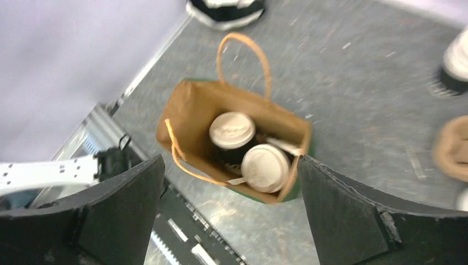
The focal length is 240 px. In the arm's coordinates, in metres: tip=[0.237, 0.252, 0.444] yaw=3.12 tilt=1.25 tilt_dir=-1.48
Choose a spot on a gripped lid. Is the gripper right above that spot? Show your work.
Gripped lid: at (233, 126)
Spot straight below the gripper: (291, 203)
Error right in the image ~ -0.090 m
Error up in the image ~ 0.141 m
Image right, in the arm's axes = (cos(yaw), sin(yaw)) = (cos(3.12), sin(3.12)) = (-1.000, 0.022)
Image up, in the arm's axes = (-sin(yaw), cos(yaw)) = (-0.022, -1.000)
Move = error right * image right + error up * image up = -0.090 * (-1.000, 0.022) + 0.141 * (-0.022, -1.000) = (0.087, -0.143) m
New position = tip + move = (0.237, 0.252) + (0.087, -0.143) = (0.324, 0.109) m
Distance to move = sqrt(0.087**2 + (-0.143)**2) = 0.167 m
Lined up (within 0.02 m)? 0.167 >= 0.02, so no
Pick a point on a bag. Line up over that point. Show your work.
Bag: at (202, 99)
Spot straight below the gripper: (291, 203)
Error right in the image ~ -0.126 m
Error up in the image ~ 0.170 m
Image right, in the arm's axes = (cos(yaw), sin(yaw)) = (cos(3.12), sin(3.12)) = (-1.000, 0.022)
Image up, in the arm's axes = (-sin(yaw), cos(yaw)) = (-0.022, -1.000)
Move = error right * image right + error up * image up = -0.126 * (-1.000, 0.022) + 0.170 * (-0.022, -1.000) = (0.122, -0.173) m
New position = tip + move = (0.237, 0.252) + (0.122, -0.173) = (0.359, 0.079) m
Distance to move = sqrt(0.122**2 + (-0.173)**2) = 0.212 m
Already lined up (within 0.02 m)? 0.212 >= 0.02, so no
